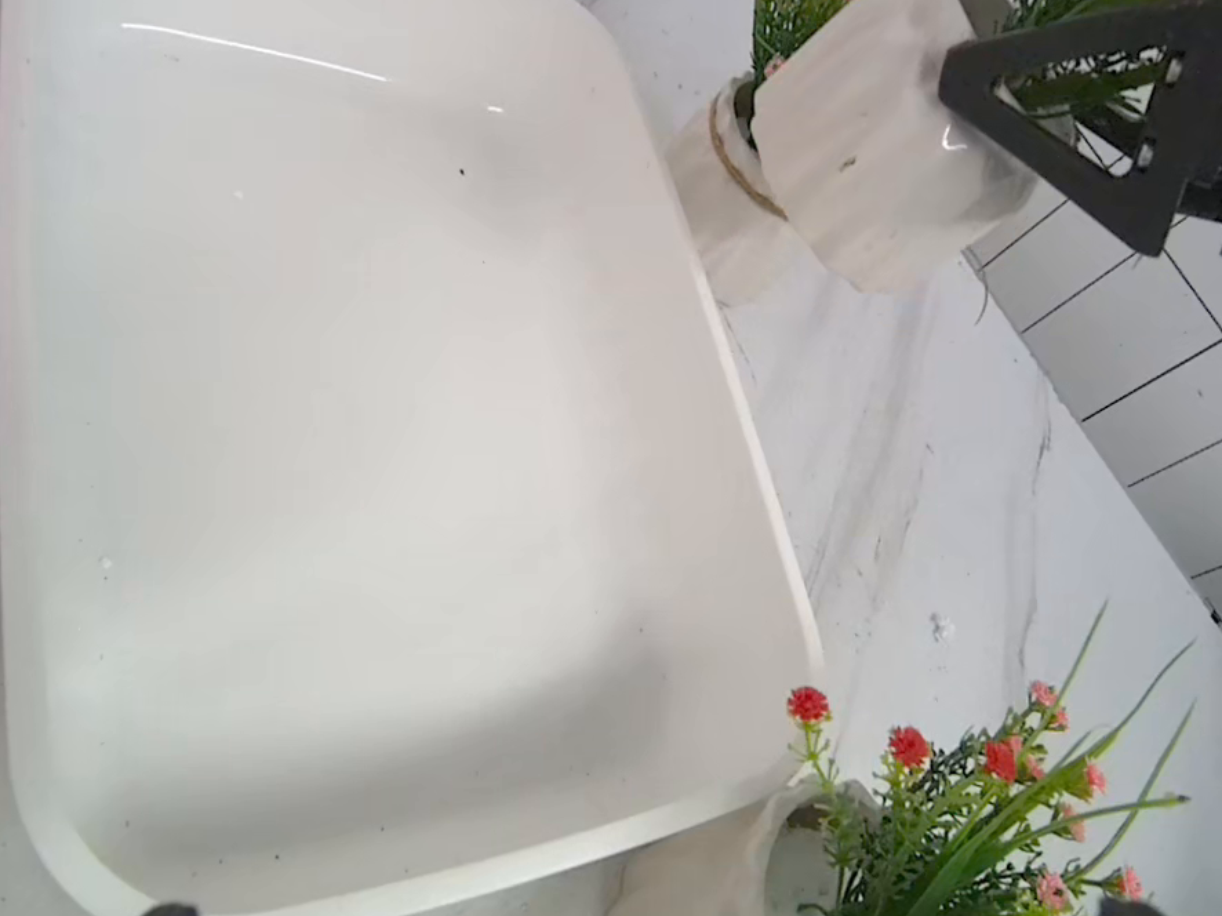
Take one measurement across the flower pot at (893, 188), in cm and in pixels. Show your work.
Physical size ≈ 8.5 cm
Edge pixels: (822, 29), (978, 236)
Apparent size = √((978 - 822)² + (236 - 29)²) = 259 px
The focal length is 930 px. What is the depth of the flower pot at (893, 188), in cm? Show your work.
Distance = focal length · physical size / apparent size = 930 · 8.5 / 259 = 30.5 cm
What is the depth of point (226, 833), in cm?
27.6
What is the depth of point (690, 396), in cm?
38.7
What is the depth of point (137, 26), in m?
0.380
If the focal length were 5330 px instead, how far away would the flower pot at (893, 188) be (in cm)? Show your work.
Distance = focal length · physical size / apparent size = 5330 · 8.5 / 259 = 174.9 cm
